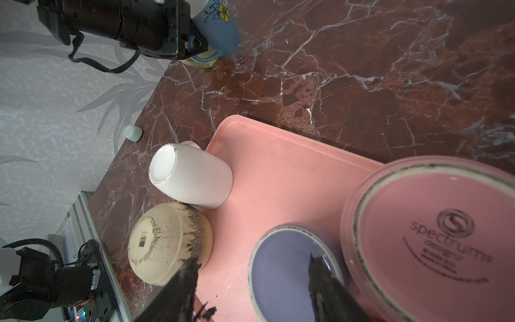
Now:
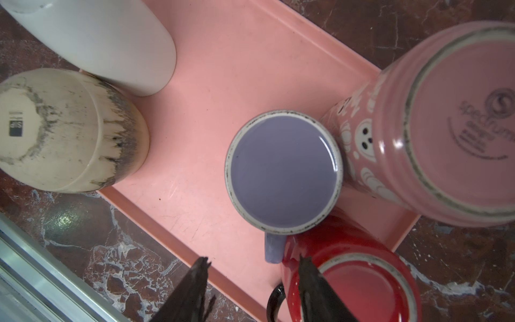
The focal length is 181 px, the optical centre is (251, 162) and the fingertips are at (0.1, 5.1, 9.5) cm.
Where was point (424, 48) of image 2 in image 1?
[366, 180]
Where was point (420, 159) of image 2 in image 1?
[379, 279]
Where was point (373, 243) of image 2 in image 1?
out of view
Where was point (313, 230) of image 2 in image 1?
out of view
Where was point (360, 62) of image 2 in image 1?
[376, 165]
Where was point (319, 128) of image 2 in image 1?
[315, 240]
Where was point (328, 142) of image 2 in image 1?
[324, 252]
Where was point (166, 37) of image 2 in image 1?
[227, 169]
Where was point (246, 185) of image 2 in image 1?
[263, 290]
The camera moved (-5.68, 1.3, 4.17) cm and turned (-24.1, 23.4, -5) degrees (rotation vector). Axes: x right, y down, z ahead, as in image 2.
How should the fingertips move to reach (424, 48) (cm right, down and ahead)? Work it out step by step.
Match in image 1: (366, 180)
Lens distortion: small
With the camera's turn undone = (366, 180) rotated by (24.1, -23.4, 5) degrees = (283, 110)
Disparity in x = 283 - 424 = -141 px
Pixels from centre = 283 - 251 = 32 px
Depth = (focal length * move right - pixels from centre * move ahead) / disparity = (181 * (-5.68) - 32 * 4.17) / (-141) = (-1028.08 - 133.44) / (-141) = -1161.52 / (-141) = 8.2 cm
Right of the camera ~ 7.9 cm
Down from the camera ~ -4.8 cm
From the fingertips = (right, down, depth) - fingertips = (7.9, -4.8, 8.2) - (0.1, 5.1, 9.5) = (7.8, -9.9, -1.3) cm
Is that point where the fingertips would close? no
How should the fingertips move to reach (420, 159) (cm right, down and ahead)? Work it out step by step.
Match in image 1: (379, 279)
Lens distortion: small
With the camera's turn undone = (379, 279) rotated by (24.1, -23.4, 5) degrees = (274, 185)
Disparity in x = 274 - 420 = -146 px
Pixels from centre = 274 - 251 = 23 px
Depth = (focal length * move right - pixels from centre * move ahead) / disparity = (181 * (-5.68) - 23 * 4.17) / (-146) = (-1028.08 - 95.91) / (-146) = -1123.99 / (-146) = 7.7 cm
Right of the camera = (x - centre x) * depth / focal length = (420 - 251) * 7.7 / 181 = 7.2 cm
Down from the camera = (y - centre y) * depth / focal length = (159 - 162) * 7.7 / 181 = -0.1 cm
From the fingertips = (right, down, depth) - fingertips = (7.2, -0.1, 7.7) - (0.1, 5.1, 9.5) = (7.1, -5.2, -1.8) cm
Is that point where the fingertips would close? no
